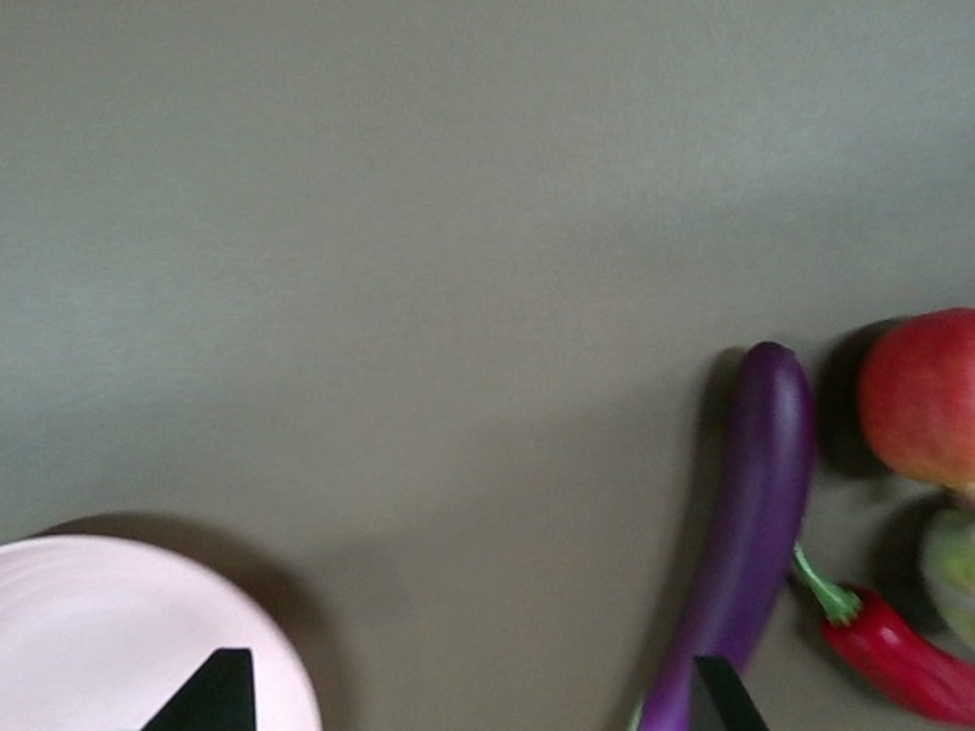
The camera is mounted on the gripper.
[request] Would a leftward swipe starting at the red chili pepper at pixel (943, 688), as seen by the camera, head toward the purple eggplant?
[reply] yes
[request] A guess about which side of the red chili pepper at pixel (943, 688) the purple eggplant is on turned out incorrect. Which side was guessed, left or right?
[reply] right
[request] If the image is split into two equal columns numbered 0 and 1 from the left, which holds the pink plate at pixel (46, 644), column 0 or column 1?
[reply] column 0
